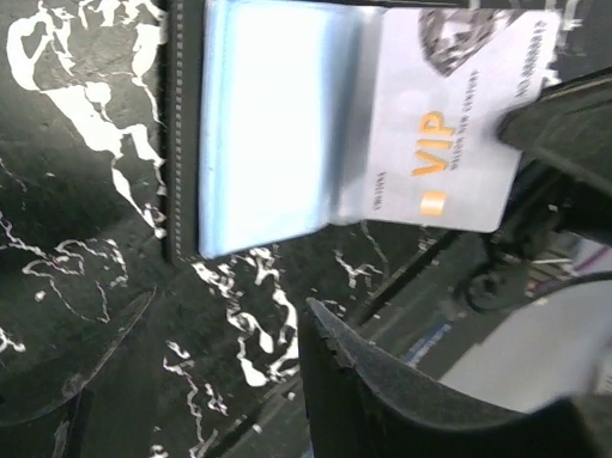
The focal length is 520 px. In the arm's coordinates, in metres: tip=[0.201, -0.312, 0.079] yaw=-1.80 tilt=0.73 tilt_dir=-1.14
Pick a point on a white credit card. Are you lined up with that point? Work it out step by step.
White credit card: pixel (466, 57)
Going straight down, the gripper lands at: (135, 230)
Offset right in the picture ≈ 0.094 m
Offset up in the picture ≈ 0.062 m
Picture right, in the arm's axes = (cos(yaw), sin(yaw)) = (cos(-1.80), sin(-1.80)) = (-0.227, -0.974)
Picture up, in the arm's axes = (-sin(yaw), cos(yaw)) = (0.974, -0.227)
Move = offset right × picture right + offset up × picture up = 0.094 × (-0.227, -0.974) + 0.062 × (0.974, -0.227) = (0.039, -0.106) m
New position = tip + move = (0.201, -0.312) + (0.039, -0.106) = (0.240, -0.418) m
Distance to move = √(0.039² + (-0.106)²) = 0.113 m
Lined up (within 0.02 m)? 0.113 ≥ 0.02, so no
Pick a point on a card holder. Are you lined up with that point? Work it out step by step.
Card holder: pixel (272, 43)
Going straight down, the gripper lands at: (135, 230)
Offset right in the picture ≈ 0.054 m
Offset up in the picture ≈ 0.064 m
Picture right, in the arm's axes = (cos(yaw), sin(yaw)) = (cos(-1.80), sin(-1.80)) = (-0.227, -0.974)
Picture up, in the arm's axes = (-sin(yaw), cos(yaw)) = (0.974, -0.227)
Move = offset right × picture right + offset up × picture up = 0.054 × (-0.227, -0.974) + 0.064 × (0.974, -0.227) = (0.050, -0.067) m
New position = tip + move = (0.201, -0.312) + (0.050, -0.067) = (0.251, -0.379) m
Distance to move = √(0.050² + (-0.067)²) = 0.084 m
Lined up (within 0.02 m)? 0.084 ≥ 0.02, so no
